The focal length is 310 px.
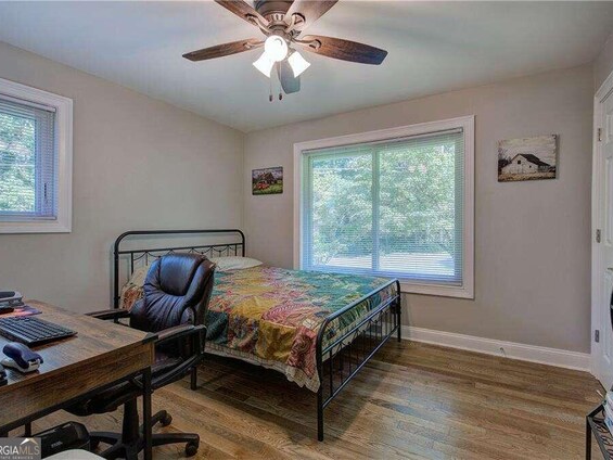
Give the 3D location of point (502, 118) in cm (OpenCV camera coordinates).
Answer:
(178, -100, 271)

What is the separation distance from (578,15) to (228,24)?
221 cm

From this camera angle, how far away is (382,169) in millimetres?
3392

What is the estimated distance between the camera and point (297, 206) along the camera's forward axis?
387 centimetres

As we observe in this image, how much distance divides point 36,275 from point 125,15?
199 cm

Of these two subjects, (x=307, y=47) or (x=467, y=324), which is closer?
(x=307, y=47)

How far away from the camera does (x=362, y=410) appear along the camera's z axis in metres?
2.00

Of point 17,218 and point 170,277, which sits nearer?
point 170,277

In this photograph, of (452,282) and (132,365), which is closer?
(132,365)

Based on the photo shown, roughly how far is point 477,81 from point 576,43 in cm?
71

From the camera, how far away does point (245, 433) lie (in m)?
1.83

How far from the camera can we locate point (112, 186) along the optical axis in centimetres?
297

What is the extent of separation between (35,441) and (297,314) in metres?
1.28

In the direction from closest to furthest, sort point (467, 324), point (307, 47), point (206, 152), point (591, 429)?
1. point (591, 429)
2. point (307, 47)
3. point (467, 324)
4. point (206, 152)

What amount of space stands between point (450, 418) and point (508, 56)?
104 inches

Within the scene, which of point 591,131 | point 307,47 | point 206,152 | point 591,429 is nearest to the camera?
point 591,429

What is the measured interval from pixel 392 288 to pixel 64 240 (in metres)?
2.86

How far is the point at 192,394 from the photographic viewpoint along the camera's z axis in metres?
2.27

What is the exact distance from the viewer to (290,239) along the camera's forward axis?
3.96m

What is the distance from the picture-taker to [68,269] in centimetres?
267

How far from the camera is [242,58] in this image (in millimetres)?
2459

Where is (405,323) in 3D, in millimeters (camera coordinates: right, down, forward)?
(1044, 985, 3206)

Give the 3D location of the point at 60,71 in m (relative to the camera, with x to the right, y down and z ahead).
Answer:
(-1.99, -1.29, 2.62)
